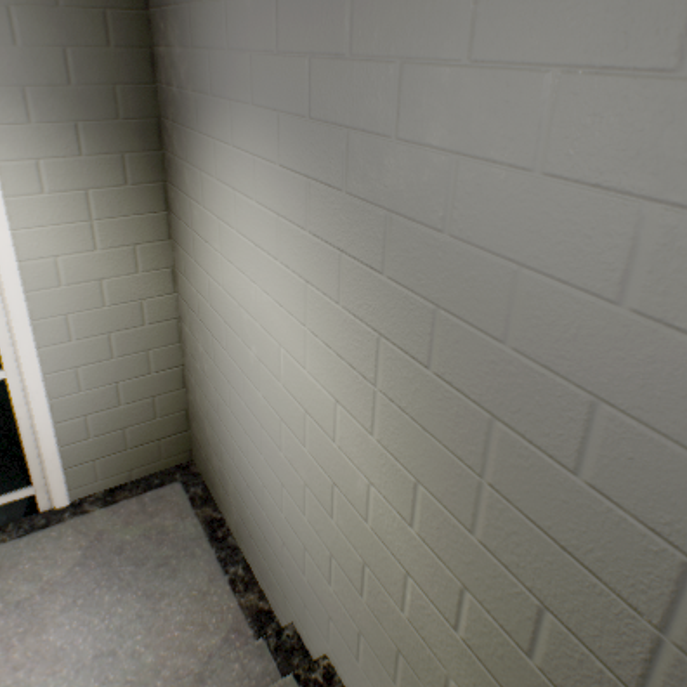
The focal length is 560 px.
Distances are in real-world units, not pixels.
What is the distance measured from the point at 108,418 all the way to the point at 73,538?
0.68 m

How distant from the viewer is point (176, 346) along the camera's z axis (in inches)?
134

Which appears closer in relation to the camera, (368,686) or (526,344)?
(526,344)

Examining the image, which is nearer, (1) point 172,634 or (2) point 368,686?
(2) point 368,686

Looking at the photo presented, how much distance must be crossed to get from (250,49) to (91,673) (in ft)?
8.97

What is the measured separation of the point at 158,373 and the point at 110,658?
4.80 ft

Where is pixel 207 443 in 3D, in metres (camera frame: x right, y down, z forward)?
(-0.83, 0.58, 3.40)

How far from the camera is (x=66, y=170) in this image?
2.64 m

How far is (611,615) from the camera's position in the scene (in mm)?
1048

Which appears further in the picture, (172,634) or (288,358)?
(172,634)

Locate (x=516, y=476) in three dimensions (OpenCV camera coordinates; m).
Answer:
(0.34, 0.26, 1.16)

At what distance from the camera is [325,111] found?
1.42 m

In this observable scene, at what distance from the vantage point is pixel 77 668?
8.68 ft

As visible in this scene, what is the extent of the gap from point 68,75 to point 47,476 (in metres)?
2.26

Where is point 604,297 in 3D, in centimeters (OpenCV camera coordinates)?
(41, -8, 88)

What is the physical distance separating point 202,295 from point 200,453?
49.9 inches

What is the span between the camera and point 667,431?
86cm

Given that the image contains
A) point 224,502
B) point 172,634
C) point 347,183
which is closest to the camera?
point 347,183

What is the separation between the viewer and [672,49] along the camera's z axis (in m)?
0.70

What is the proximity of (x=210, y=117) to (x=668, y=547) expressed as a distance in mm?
2017

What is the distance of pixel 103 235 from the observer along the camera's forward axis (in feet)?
9.42

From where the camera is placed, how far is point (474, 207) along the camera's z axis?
3.49 ft

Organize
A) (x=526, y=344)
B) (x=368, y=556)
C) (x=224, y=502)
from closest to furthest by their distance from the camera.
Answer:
(x=526, y=344) < (x=368, y=556) < (x=224, y=502)
